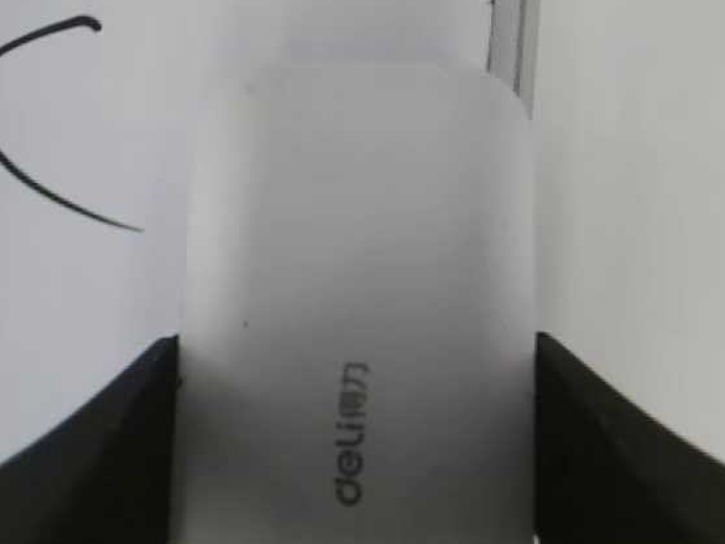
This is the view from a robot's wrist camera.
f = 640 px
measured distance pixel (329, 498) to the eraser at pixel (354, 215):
4.5cm.
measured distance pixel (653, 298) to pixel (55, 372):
22.7cm.
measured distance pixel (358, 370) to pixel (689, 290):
20.2cm.
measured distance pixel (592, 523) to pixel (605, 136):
20.6cm.
